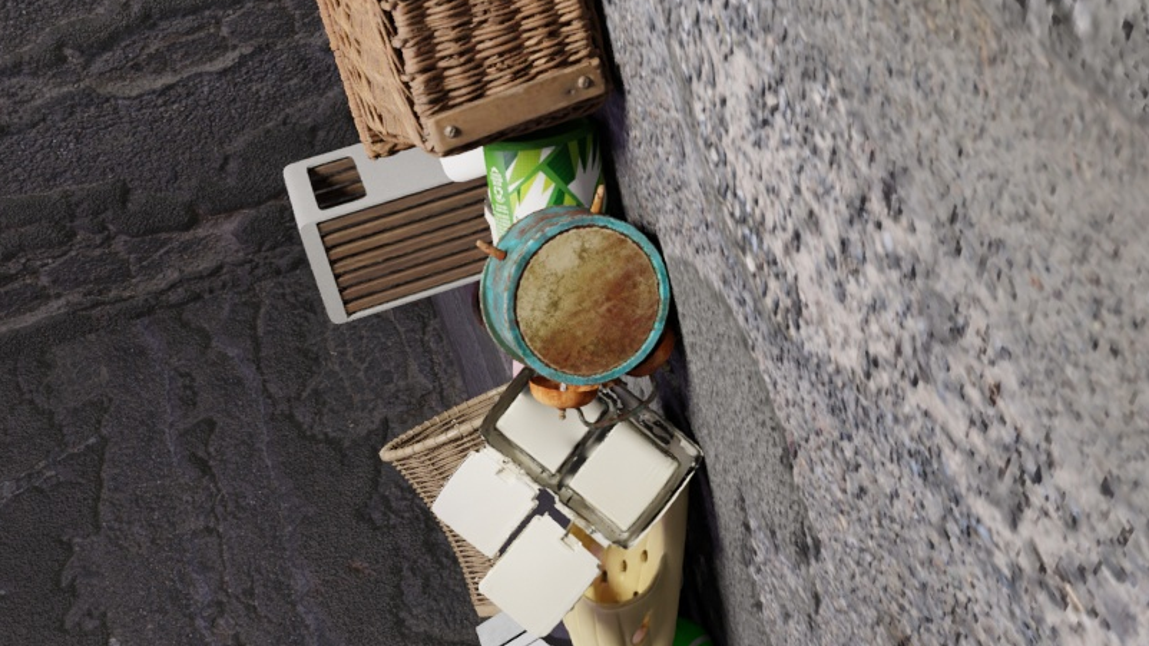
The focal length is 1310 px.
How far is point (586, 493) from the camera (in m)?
0.925
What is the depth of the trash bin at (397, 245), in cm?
125.8
